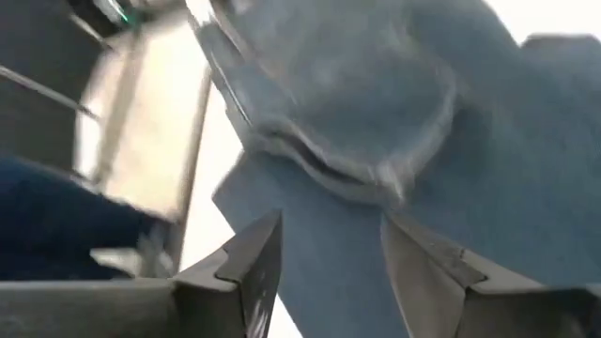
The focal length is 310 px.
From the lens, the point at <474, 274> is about 0.06 m away.
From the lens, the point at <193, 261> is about 0.32 m away.
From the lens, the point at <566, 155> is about 0.20 m away.
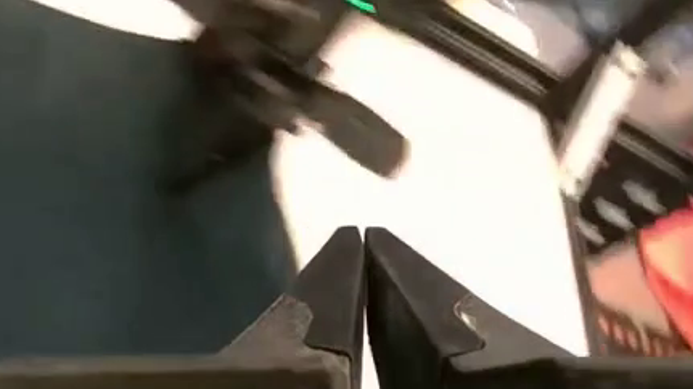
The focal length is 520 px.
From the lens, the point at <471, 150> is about 0.47 m away.
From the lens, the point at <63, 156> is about 0.26 m away.
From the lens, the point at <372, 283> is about 0.09 m away.
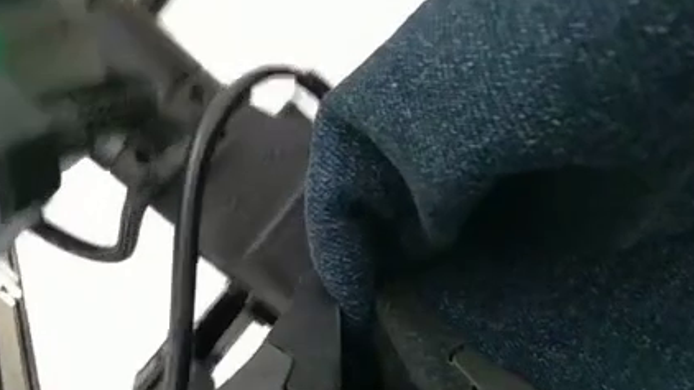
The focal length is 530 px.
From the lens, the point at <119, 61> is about 0.16 m away.
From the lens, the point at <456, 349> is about 0.07 m away.
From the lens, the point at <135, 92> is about 0.16 m away.
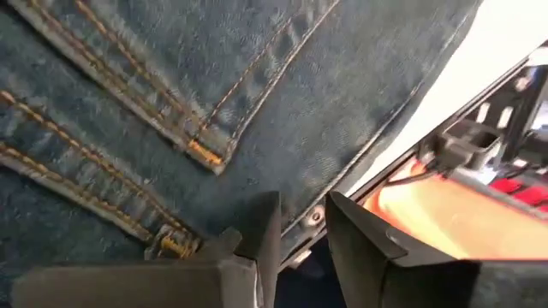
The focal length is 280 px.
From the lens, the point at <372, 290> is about 0.07 m away.
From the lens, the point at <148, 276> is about 0.04 m away.
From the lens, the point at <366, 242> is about 0.07 m away.
